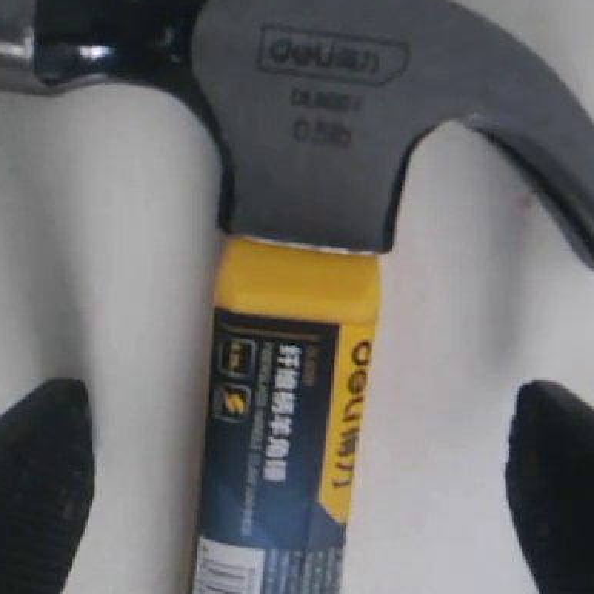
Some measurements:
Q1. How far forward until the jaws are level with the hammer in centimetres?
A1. 0.6

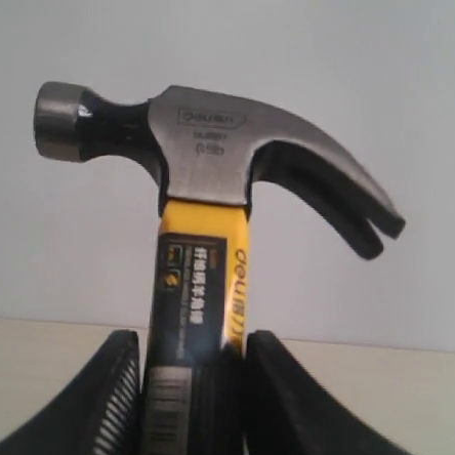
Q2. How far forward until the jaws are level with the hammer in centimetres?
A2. 1.6

